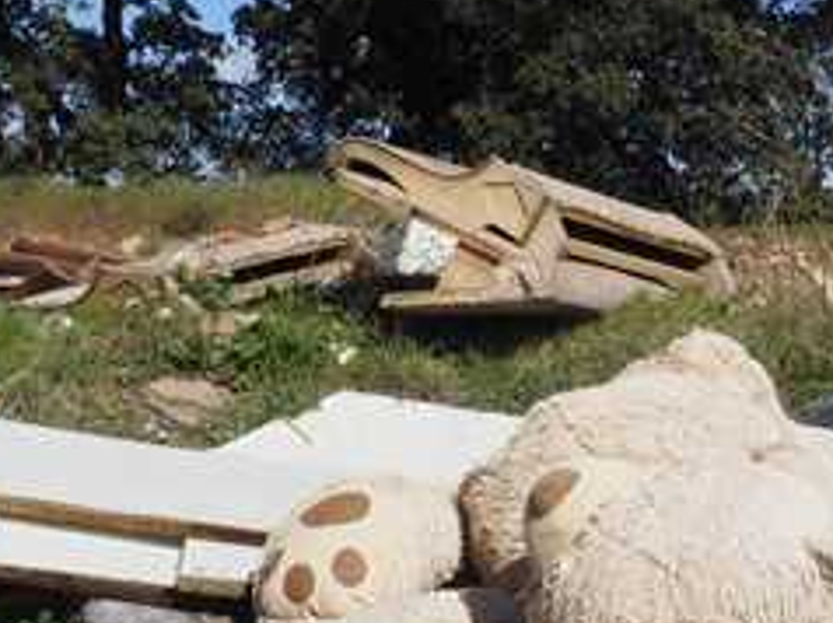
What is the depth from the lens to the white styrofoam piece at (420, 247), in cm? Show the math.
Opposite edges: (392, 247), (456, 247)
Physical span across the view ~ 25.8 cm
Apparent span = 456 - 392 = 64 px
Focal length ~ 1630 px
Depth = focal length * physical span / apparent span = 1630 * 25.8 / 64 = 657.1 cm
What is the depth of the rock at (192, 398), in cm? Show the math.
Opposite edges: (140, 389), (232, 397)
Physical span across the view ~ 32.7 cm
Apparent span = sqrt((232 - 140)**2 + (397 - 389)**2) = 92 px
Depth = focal length * physical span / apparent span = 1630 * 32.7 / 92 = 579.4 cm
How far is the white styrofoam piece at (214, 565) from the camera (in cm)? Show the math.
Opposite edges: (177, 564), (257, 573)
Physical span across the view ~ 17.8 cm
Apparent span = sqrt((257 - 177)**2 + (573 - 564)**2) = 81 px
Depth = focal length * physical span / apparent span = 1630 * 17.8 / 81 = 358.2 cm
